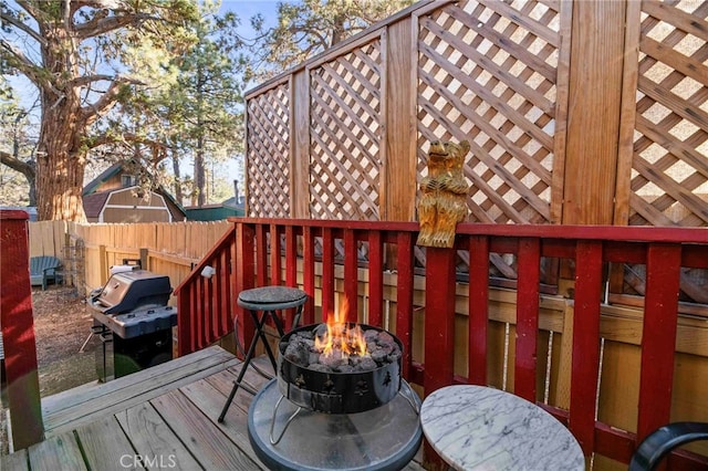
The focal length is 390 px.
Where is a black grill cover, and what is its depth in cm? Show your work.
Pixel: (132, 292)
Opposite edges: (91, 301), (168, 284)
Span in pixels = √((168 − 91)² + (301 − 284)²) = 79 px
Real span ≈ 61.8 cm
Distance = focal length × real span ÷ span in pixels = 390 × 61.8 ÷ 79 = 305.1 cm
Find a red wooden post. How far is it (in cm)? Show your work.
Pixel: (584, 343)
Opposite edges: (584, 453), (589, 241)
Span in pixels = √((589 − 584)² + (453 − 241)²) = 212 px
Real span ≈ 75.0 cm
Distance = focal length × real span ÷ span in pixels = 390 × 75.0 ÷ 212 = 138.0 cm
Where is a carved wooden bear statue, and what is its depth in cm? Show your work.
Pixel: (443, 195)
Opposite edges: (435, 246), (450, 143)
Span in pixels = √((450 − 435)² + (246 − 143)²) = 104 px
Real span ≈ 42.6 cm
Distance = focal length × real span ÷ span in pixels = 390 × 42.6 ÷ 104 = 159.8 cm
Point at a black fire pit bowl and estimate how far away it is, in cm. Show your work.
Pixel: (339, 383)
Opposite edges: (278, 379), (399, 385)
Span in pixels = √((399 − 278)² + (385 − 379)²) = 121 px
Real span ≈ 41.1 cm
Distance = focal length × real span ÷ span in pixels = 390 × 41.1 ÷ 121 = 132.5 cm
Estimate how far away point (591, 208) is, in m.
1.52
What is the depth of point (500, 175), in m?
1.73
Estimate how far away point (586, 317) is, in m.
1.36
